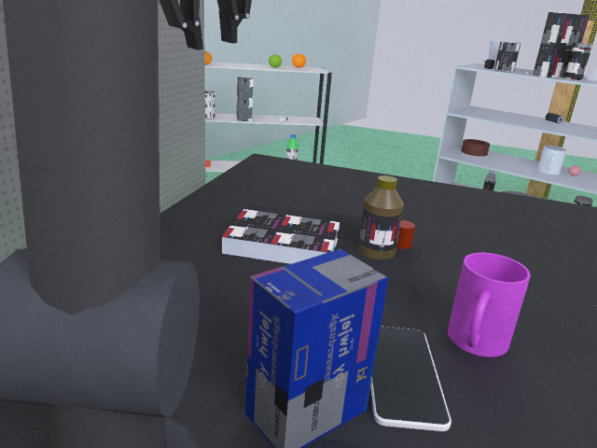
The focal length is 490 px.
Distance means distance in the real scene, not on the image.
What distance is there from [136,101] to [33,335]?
0.140 meters

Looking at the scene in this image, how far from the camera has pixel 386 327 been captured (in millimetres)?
607

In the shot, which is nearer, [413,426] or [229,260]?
[413,426]

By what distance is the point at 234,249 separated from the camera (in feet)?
2.504

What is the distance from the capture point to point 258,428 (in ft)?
1.495

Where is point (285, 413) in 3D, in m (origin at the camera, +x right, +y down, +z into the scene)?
(-0.011, 0.158, 0.408)

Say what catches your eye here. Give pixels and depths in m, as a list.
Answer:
- book (278, 237): 0.767 m
- phone (407, 383): 0.517 m
- mug (490, 297): 0.551 m
- bottle (381, 220): 0.764 m

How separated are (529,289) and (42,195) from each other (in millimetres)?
690

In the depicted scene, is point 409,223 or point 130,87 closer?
point 130,87

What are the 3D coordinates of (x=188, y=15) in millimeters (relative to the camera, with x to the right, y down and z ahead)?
(-115, -220, 514)

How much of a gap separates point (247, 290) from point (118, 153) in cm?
44.3

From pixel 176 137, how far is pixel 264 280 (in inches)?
34.45

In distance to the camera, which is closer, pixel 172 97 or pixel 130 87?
pixel 130 87

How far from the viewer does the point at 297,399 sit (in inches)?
16.08

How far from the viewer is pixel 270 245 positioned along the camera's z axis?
74.8 centimetres

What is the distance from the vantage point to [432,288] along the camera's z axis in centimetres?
71.8

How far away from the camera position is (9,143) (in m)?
0.733

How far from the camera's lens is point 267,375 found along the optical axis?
16.60 inches
